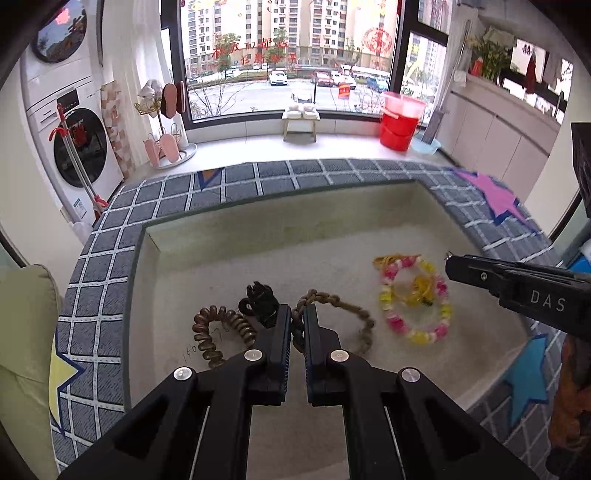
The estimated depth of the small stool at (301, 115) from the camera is 144 centimetres.
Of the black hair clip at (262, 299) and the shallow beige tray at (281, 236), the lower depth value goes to the black hair clip.
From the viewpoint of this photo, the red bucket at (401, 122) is 140 centimetres away.
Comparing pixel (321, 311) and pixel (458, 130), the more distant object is pixel (458, 130).
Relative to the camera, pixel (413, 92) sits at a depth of 146 centimetres.
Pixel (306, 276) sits 18 centimetres from the camera.
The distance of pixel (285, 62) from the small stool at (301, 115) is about 50 centimetres.
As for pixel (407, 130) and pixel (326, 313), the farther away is pixel (407, 130).
